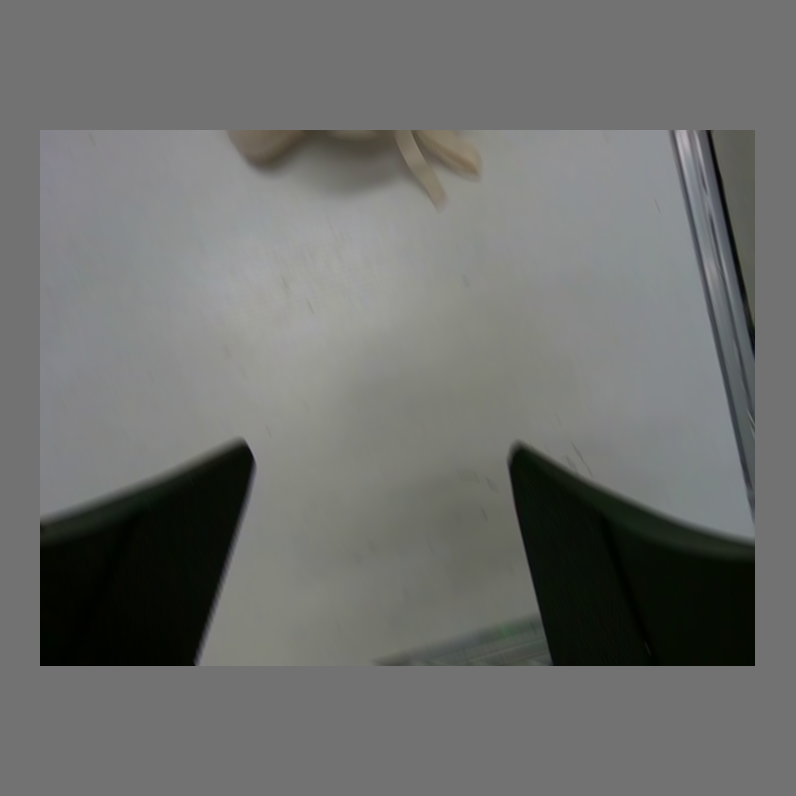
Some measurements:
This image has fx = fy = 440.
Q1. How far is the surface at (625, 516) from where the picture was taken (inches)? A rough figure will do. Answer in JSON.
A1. {"result_in": 3}

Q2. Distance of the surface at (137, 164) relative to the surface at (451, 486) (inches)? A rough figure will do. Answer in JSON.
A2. {"result_in": 14}

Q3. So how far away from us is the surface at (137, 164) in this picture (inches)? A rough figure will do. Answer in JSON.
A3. {"result_in": 13}

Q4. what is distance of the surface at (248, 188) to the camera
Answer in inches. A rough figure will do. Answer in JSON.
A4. {"result_in": 14}

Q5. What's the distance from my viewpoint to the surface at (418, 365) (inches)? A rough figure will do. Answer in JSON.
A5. {"result_in": 14}

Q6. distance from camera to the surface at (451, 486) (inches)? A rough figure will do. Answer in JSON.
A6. {"result_in": 15}

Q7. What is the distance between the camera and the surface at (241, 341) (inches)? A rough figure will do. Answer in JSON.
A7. {"result_in": 14}

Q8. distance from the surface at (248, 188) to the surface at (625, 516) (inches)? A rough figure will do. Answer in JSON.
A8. {"result_in": 14}

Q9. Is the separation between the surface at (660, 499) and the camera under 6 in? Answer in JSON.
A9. {"result": false}

